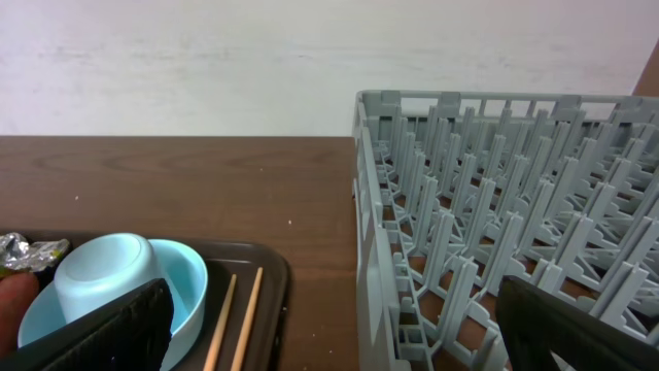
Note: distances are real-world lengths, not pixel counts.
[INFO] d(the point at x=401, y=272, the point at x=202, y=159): 38 cm
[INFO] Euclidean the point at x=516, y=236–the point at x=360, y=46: 40 cm
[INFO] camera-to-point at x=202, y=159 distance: 53 cm
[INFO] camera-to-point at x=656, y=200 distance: 33 cm
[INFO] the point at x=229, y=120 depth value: 60 cm
